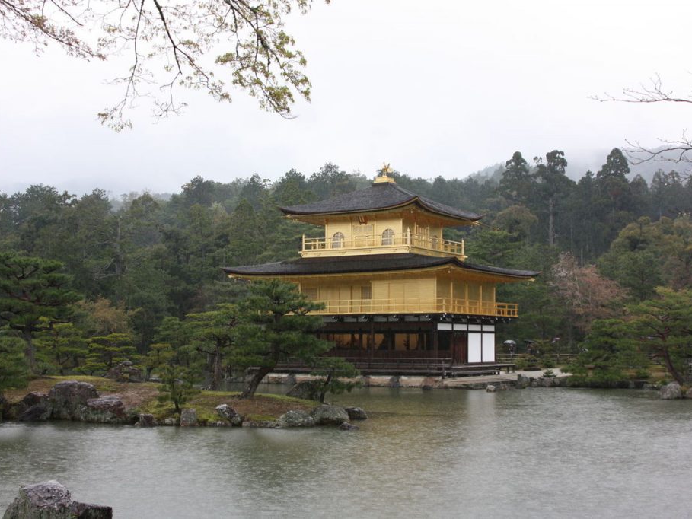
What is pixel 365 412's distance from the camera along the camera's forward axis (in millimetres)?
20603

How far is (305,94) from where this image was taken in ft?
25.0

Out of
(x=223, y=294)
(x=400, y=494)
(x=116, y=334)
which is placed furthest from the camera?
(x=223, y=294)

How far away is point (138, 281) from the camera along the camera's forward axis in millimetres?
45889

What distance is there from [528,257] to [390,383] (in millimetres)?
23780

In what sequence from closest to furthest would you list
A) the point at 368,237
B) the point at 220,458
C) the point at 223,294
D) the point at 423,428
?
the point at 220,458
the point at 423,428
the point at 368,237
the point at 223,294

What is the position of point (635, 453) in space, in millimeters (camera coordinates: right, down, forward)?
(5320, 3563, 14069)

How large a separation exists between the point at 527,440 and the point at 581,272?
33.9 m

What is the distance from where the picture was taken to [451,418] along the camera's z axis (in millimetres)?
19486

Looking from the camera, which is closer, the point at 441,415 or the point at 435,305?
the point at 441,415

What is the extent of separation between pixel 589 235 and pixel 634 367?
148 ft

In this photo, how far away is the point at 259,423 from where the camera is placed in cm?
1754

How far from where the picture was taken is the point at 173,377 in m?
17.7

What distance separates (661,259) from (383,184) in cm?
2460

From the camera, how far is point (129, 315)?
132 feet

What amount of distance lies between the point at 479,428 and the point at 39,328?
1409 centimetres

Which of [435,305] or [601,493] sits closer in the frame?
[601,493]

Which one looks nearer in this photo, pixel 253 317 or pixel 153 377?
pixel 253 317

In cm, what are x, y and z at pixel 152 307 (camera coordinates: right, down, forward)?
(-1091, 273, 4368)

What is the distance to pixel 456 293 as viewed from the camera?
35.0m

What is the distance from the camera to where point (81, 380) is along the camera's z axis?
22189mm

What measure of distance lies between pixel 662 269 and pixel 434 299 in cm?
2247

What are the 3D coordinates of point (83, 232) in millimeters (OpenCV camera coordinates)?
(-16321, -1679, 48182)
